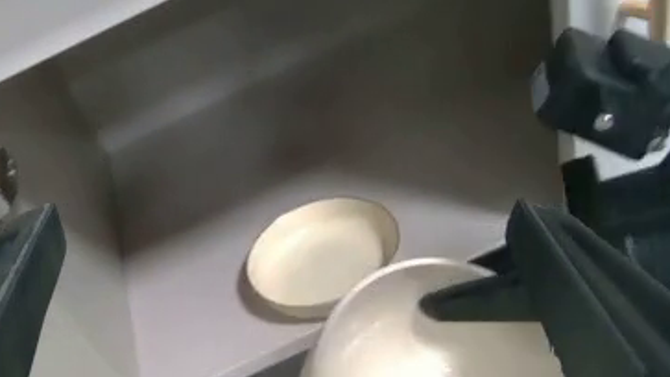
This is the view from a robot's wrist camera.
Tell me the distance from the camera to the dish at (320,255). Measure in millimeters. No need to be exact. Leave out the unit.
571
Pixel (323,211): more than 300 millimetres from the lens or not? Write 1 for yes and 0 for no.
1
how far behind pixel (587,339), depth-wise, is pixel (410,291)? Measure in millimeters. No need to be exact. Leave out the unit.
205
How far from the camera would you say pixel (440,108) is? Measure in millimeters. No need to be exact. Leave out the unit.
718
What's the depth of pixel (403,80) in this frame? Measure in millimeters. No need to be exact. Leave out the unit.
772
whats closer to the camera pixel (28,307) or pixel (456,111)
pixel (28,307)
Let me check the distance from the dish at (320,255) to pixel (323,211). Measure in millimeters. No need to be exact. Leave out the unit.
49
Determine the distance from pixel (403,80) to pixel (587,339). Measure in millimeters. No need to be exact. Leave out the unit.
688
